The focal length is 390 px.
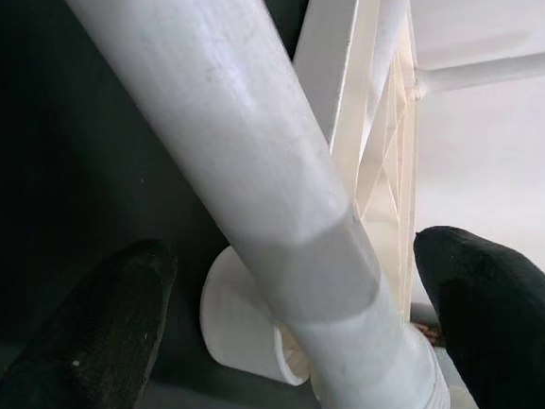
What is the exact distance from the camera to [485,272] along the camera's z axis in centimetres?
7.2

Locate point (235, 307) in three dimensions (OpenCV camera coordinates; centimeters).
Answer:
(-1.3, 3.5, 13.2)

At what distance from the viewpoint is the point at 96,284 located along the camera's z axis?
0.070 meters

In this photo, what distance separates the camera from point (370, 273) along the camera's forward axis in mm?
98

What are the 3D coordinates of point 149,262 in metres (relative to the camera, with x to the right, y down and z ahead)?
(-0.026, 0.012, 0.082)

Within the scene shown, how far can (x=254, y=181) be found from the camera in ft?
0.263

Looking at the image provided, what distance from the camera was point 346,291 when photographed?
0.094 metres

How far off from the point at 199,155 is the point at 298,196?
23 millimetres

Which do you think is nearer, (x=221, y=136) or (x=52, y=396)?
(x=52, y=396)

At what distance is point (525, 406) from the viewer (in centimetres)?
6.2

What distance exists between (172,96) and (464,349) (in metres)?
0.076

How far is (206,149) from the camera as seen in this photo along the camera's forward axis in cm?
7.7

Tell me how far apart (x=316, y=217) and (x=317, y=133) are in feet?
0.063

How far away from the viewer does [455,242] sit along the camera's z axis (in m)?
0.084

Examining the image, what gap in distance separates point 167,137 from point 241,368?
0.319 ft

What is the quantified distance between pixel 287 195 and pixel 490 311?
1.75 inches

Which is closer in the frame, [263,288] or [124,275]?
[124,275]

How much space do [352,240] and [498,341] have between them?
3.7 centimetres

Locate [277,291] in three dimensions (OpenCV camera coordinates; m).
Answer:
(0.001, 0.021, 0.094)

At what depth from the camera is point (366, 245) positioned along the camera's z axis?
10.0 centimetres

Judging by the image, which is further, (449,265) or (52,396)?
(449,265)
